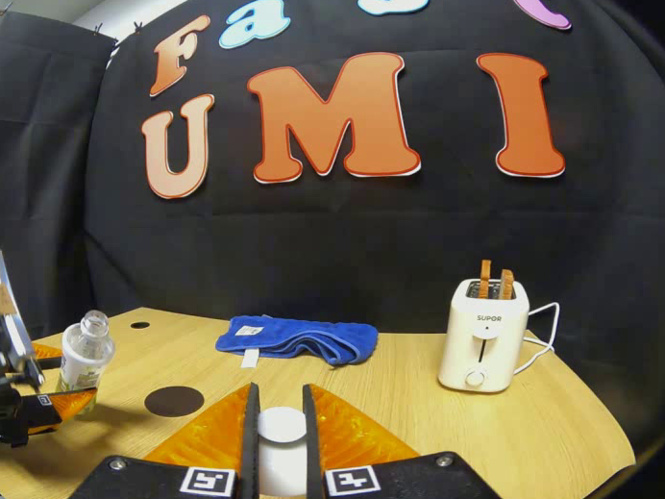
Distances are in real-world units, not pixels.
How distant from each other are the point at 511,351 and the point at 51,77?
1720 millimetres

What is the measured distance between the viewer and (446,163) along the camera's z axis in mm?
526

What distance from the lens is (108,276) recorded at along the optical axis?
2.872ft

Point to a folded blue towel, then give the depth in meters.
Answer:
[296,336], 0.564 meters

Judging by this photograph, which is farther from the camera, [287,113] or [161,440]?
[287,113]

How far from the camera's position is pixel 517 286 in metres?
0.444

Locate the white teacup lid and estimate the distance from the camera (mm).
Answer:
[282,429], 107 mm

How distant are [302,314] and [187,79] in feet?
2.752

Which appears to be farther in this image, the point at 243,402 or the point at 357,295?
the point at 357,295

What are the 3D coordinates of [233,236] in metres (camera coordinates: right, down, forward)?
(-0.236, -0.037, 0.702)

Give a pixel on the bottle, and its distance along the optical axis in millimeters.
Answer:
[84,351], 209 millimeters

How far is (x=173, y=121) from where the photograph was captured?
737 millimetres

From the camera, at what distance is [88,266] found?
0.913 meters

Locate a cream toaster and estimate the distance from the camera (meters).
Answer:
[481,345], 0.361 meters

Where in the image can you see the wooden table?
(429,416)

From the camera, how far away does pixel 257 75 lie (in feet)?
2.064

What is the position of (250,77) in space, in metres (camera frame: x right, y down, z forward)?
(-0.186, -0.497, 0.642)

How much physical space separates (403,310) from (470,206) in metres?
0.273

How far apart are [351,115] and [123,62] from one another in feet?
3.743

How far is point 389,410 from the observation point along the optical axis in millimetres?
368

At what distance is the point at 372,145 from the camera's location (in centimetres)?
56.4

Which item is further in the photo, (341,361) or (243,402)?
(341,361)
